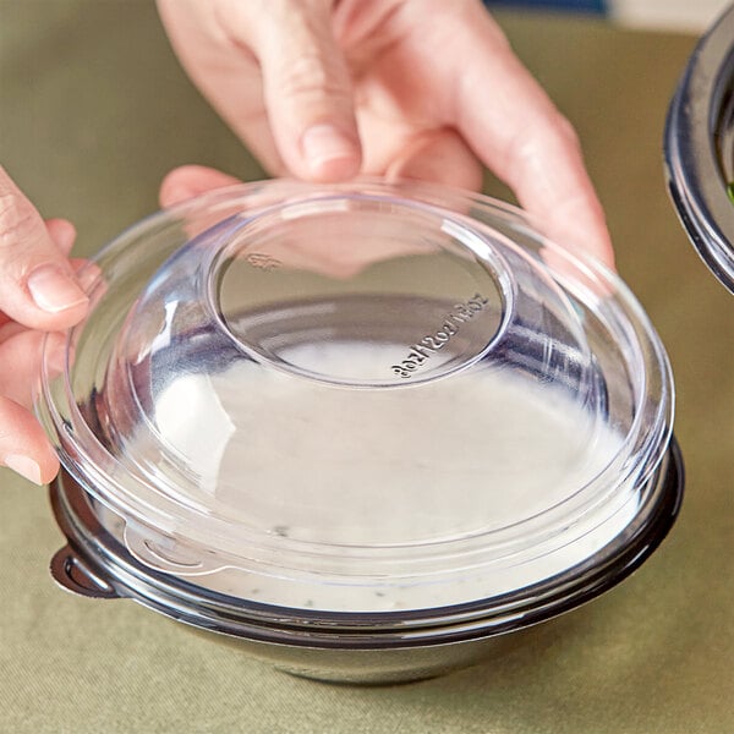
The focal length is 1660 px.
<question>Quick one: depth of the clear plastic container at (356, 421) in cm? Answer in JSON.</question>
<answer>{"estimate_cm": 37.7}</answer>
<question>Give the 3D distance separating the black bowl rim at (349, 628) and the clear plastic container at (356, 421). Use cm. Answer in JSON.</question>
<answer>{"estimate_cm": 4.7}</answer>
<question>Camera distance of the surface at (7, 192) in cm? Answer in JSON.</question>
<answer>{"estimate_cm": 43.6}</answer>
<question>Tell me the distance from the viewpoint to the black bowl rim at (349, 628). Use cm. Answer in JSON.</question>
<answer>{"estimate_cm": 36.2}</answer>
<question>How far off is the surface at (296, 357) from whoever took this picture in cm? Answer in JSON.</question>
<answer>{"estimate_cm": 39.3}</answer>
